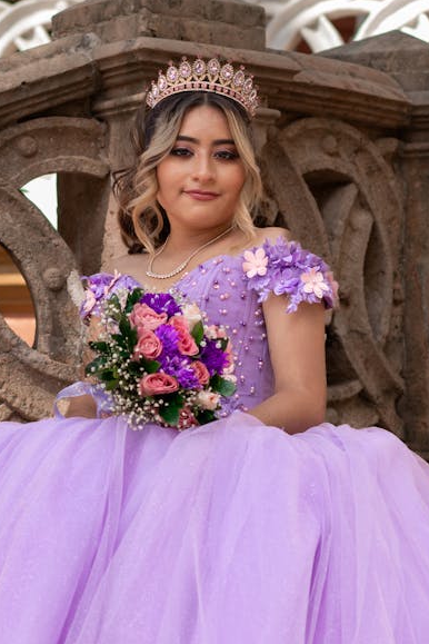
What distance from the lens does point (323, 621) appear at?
9.57ft

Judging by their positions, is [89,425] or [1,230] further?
[1,230]

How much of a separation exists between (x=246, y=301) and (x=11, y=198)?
69 cm

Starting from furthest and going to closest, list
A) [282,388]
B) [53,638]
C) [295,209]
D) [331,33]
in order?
[331,33]
[295,209]
[282,388]
[53,638]

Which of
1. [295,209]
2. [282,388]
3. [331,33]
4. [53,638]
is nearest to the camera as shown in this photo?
[53,638]

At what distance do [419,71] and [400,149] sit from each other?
0.76ft

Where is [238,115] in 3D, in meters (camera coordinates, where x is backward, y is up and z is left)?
(-3.85, 0.46, -0.05)

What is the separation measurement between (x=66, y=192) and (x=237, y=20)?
60 centimetres

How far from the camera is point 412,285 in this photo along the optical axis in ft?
15.6

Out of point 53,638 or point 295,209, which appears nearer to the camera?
point 53,638

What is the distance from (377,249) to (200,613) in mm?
2040

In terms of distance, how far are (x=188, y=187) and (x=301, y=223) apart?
67 cm

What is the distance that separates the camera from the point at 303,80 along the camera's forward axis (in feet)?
14.5

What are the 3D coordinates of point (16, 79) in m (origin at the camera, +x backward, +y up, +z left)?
(-4.10, 0.57, 0.47)

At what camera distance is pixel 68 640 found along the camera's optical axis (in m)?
2.89

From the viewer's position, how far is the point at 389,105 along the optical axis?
4638mm

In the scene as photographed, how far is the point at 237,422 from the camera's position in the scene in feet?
10.7

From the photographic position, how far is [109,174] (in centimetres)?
419

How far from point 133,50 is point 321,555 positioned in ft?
5.02

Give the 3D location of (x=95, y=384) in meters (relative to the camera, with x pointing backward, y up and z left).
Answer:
(-3.65, -0.13, 0.25)

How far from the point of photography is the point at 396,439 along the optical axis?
11.1ft

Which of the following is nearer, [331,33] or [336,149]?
[336,149]

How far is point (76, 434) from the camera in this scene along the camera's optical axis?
3.31 meters
